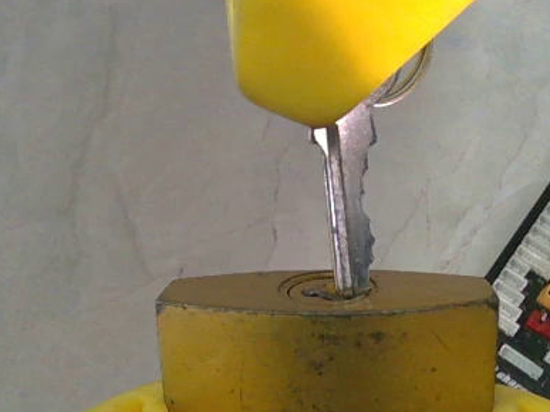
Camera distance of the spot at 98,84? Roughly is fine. 0.37 meters.
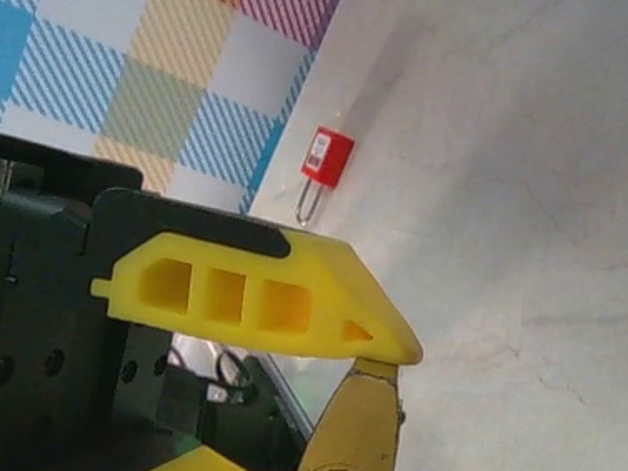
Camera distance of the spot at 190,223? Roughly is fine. 0.13 meters.
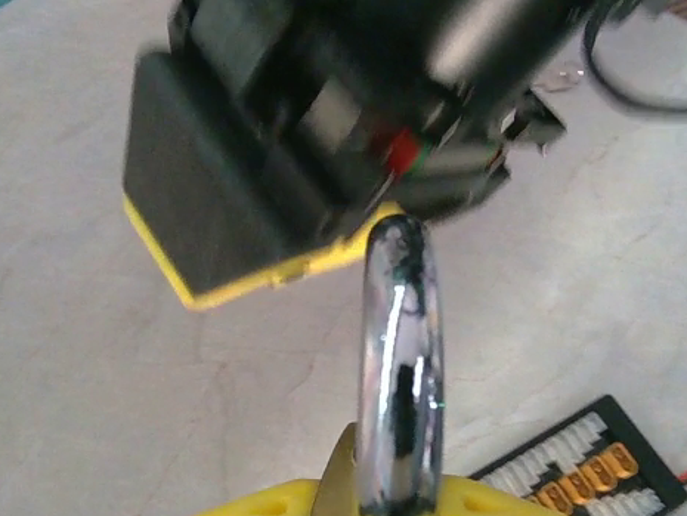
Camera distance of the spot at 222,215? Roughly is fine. 0.12 meters.
